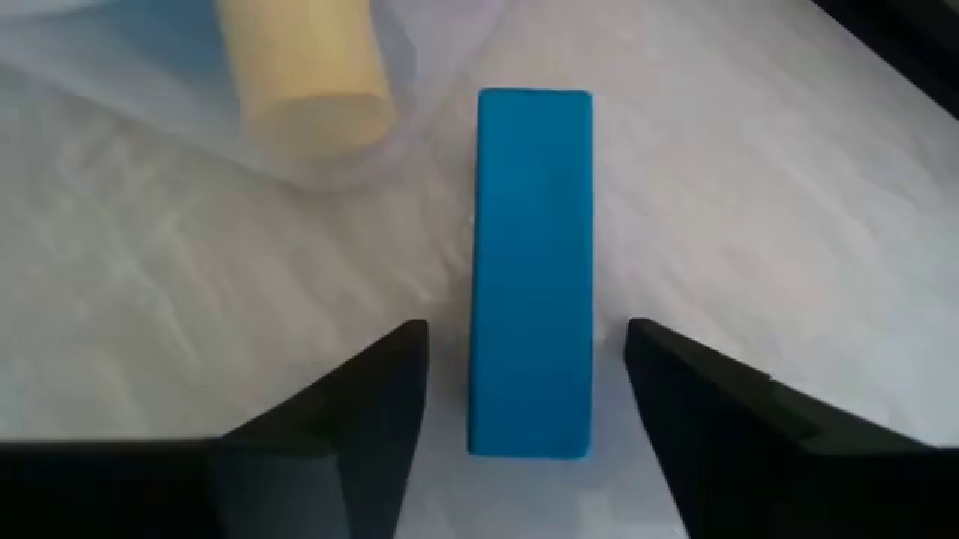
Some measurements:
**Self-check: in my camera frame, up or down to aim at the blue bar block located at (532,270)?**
Up

